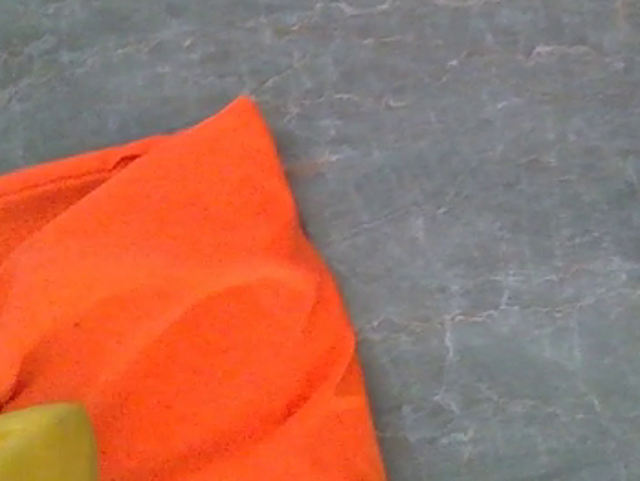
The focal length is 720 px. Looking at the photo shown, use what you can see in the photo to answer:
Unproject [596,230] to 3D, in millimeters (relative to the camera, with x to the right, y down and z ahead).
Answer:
(156, -5, 392)

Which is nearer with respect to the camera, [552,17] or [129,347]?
[129,347]

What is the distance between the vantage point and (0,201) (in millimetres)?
414

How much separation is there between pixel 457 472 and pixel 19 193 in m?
0.28

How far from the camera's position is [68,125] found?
1.410ft

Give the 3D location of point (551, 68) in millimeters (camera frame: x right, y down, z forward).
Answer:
(138, -102, 410)

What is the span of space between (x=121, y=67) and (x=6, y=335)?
16.8 centimetres

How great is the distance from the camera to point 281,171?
37.9 centimetres

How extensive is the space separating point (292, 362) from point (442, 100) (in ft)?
0.57

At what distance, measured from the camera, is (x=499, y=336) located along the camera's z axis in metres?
0.39

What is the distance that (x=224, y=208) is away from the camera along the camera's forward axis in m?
0.37

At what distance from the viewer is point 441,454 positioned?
38.2 centimetres

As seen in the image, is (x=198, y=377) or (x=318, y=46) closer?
(x=198, y=377)

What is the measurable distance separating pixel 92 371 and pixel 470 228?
0.675ft

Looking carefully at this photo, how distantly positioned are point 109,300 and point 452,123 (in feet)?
0.68

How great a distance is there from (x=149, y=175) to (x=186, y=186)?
0.066 ft

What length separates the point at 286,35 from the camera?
42.8cm

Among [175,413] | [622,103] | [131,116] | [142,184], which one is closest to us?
[175,413]

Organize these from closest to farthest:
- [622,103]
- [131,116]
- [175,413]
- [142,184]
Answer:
[175,413] → [142,184] → [622,103] → [131,116]

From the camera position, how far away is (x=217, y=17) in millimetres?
434

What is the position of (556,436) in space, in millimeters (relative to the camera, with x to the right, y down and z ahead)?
(125, 103, 378)

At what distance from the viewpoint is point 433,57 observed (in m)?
0.42

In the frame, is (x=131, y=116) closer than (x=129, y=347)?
No
